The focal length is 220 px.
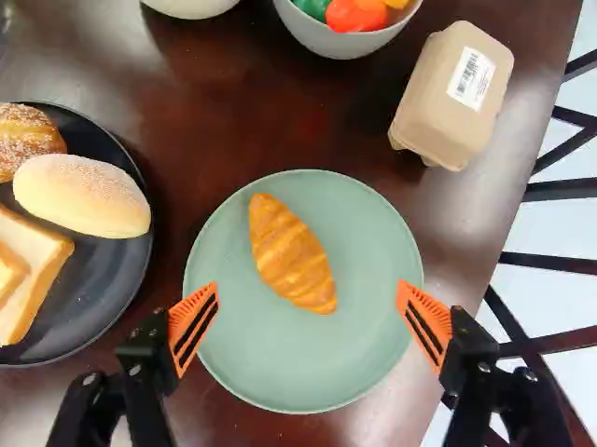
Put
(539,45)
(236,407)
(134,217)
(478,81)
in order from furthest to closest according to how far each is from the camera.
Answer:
1. (539,45)
2. (236,407)
3. (478,81)
4. (134,217)

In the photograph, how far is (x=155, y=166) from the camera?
0.780 ft

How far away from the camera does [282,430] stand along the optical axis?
24.6 cm

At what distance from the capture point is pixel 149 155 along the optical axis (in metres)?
0.24

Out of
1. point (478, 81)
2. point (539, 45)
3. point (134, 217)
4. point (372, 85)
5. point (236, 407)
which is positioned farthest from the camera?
point (539, 45)

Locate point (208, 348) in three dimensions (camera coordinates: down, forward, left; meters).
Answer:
(0.119, 0.226, 0.100)

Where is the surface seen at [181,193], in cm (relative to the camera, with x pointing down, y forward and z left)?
(-4.3, 24.0, 13.5)

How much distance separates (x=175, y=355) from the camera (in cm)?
12.1

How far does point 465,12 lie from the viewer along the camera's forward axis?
29.4cm

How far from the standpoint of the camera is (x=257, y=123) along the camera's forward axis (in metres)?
0.25

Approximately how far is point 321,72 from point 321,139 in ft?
0.27

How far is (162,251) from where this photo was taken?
0.775ft

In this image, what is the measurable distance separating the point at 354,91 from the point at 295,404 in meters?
0.36

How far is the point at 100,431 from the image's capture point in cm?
9.3

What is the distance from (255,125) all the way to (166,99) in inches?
3.87

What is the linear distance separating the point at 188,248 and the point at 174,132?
0.13 m

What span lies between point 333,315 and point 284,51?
0.31 m

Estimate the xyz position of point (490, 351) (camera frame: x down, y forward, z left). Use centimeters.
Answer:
(5.7, 10.4, -8.8)

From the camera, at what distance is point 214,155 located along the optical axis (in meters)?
0.25

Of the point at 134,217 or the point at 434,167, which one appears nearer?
the point at 134,217

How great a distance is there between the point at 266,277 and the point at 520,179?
0.36 meters

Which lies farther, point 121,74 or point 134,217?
point 121,74

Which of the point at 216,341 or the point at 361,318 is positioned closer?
the point at 216,341
